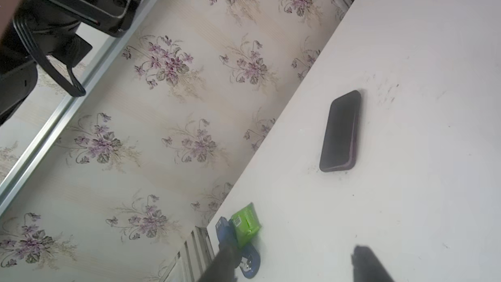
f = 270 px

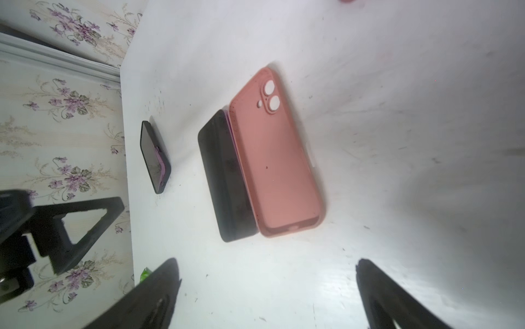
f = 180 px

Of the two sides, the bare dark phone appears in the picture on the left.
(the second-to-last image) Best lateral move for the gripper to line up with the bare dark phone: right.
